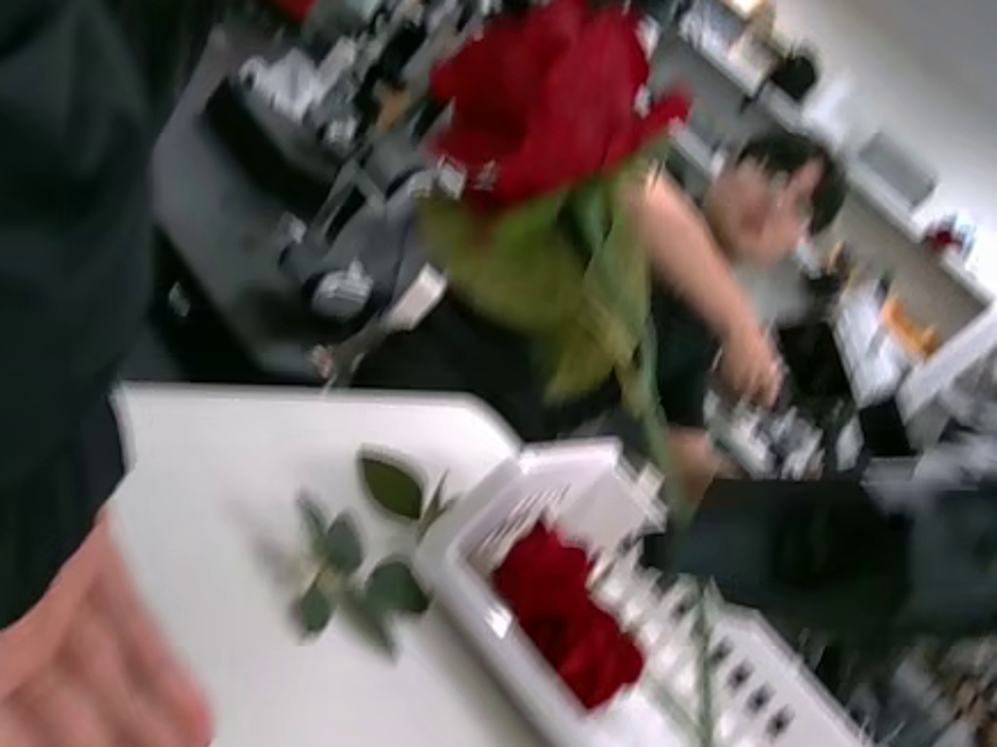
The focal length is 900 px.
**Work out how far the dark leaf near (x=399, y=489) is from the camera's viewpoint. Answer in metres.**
0.707 m

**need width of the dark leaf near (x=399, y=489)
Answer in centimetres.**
5.4 cm

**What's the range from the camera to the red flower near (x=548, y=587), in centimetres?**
65.1 cm

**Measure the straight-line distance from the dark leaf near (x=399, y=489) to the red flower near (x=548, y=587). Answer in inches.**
5.5 in

